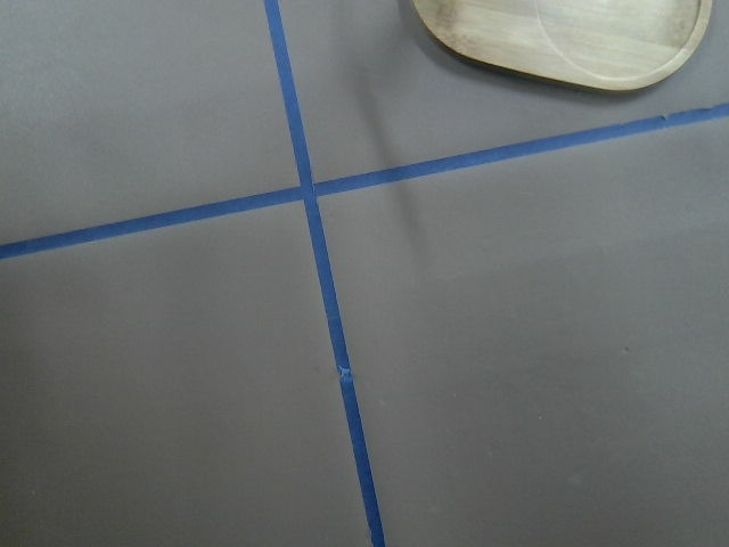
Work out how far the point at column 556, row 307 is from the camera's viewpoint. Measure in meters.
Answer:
Approximately 0.385 m.
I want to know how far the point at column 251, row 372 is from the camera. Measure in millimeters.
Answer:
About 380 mm from the camera.
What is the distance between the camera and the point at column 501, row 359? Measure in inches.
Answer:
15.1 in from the camera.
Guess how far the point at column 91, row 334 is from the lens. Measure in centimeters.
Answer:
About 37.8 cm from the camera.
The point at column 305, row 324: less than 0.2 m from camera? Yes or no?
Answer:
No.
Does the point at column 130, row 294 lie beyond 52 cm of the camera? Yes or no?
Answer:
No.
